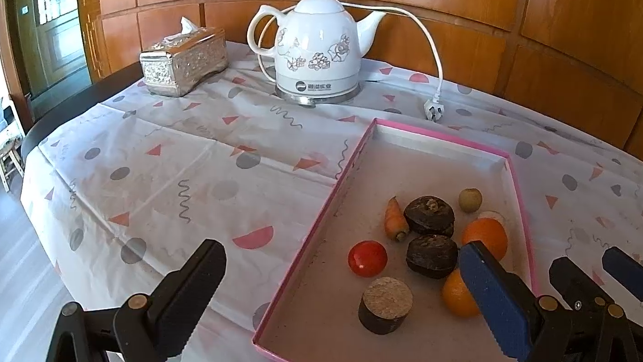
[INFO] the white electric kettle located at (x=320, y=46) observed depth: 0.39 m
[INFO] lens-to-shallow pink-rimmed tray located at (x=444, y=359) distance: 0.15 m
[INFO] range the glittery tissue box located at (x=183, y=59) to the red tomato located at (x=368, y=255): 0.47 m
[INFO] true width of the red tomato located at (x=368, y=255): 0.03 m
